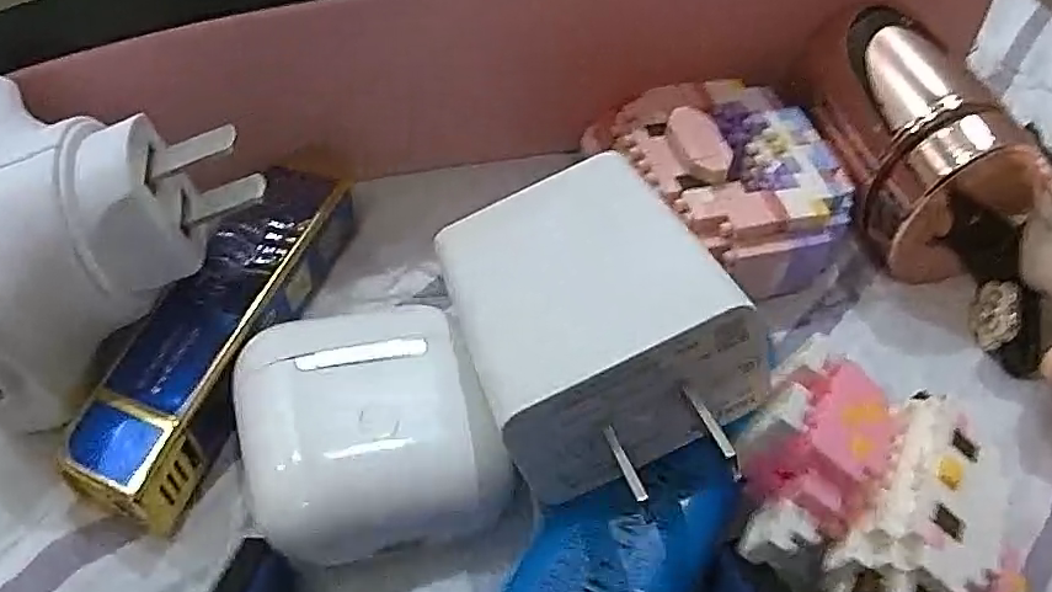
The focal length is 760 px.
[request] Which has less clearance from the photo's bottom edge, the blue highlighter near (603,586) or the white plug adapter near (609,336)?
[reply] the blue highlighter
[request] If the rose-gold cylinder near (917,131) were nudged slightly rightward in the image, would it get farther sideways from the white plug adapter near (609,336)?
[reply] yes
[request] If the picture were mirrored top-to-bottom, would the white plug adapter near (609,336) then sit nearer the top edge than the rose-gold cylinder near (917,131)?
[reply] yes
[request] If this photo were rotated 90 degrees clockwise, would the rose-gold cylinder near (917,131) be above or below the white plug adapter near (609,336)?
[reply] below
